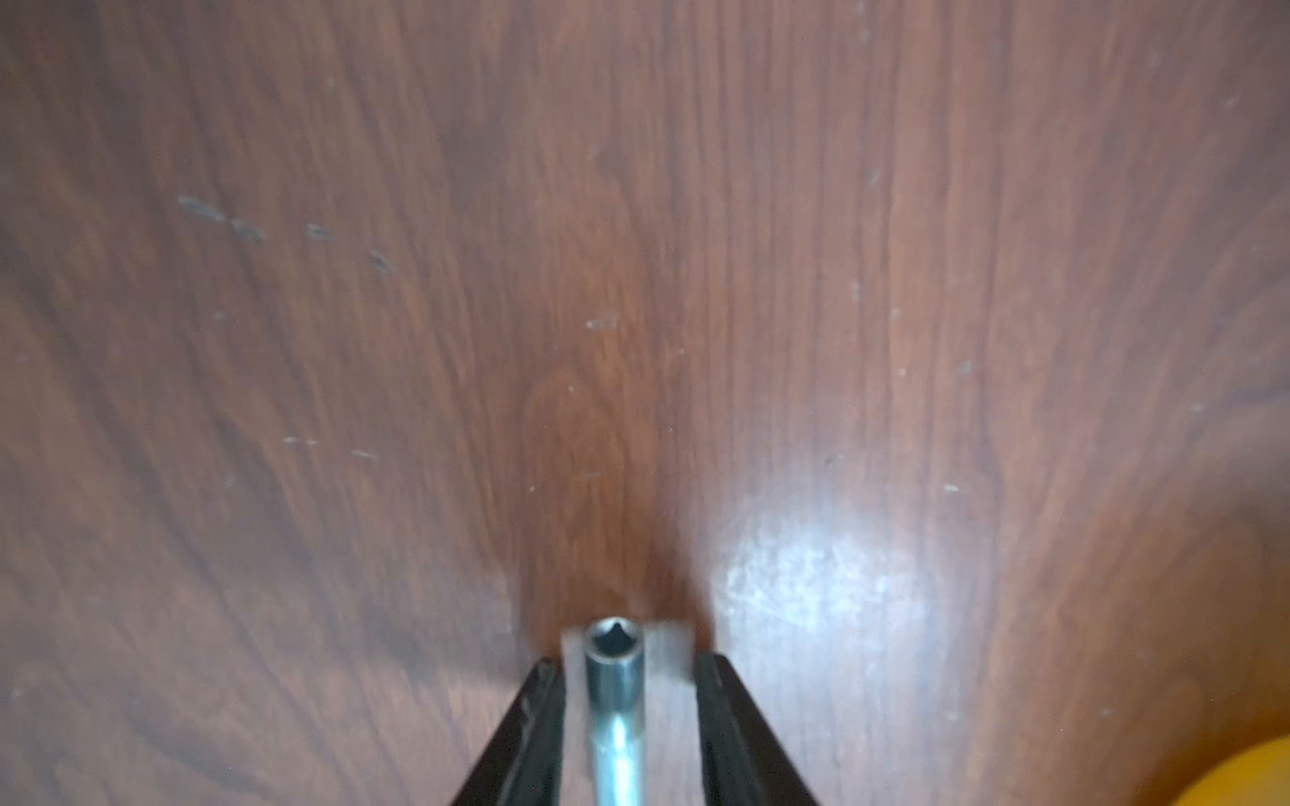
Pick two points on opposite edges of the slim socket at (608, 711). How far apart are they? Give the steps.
Actual span ≈ 1.2 cm
Edges: (589, 711), (645, 711)
Span in pixels = 645 − 589 = 56 px
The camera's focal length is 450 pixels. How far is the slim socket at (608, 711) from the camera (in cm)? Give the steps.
Depth = focal length × actual span ÷ span in pixels = 450 × 1.2 ÷ 56 = 9.6 cm
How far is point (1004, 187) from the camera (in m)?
0.076
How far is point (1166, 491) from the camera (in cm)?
9.3
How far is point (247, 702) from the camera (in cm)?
10.0
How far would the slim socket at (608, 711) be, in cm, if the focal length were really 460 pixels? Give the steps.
Depth = focal length × actual span ÷ span in pixels = 460 × 1.2 ÷ 56 = 9.9 cm
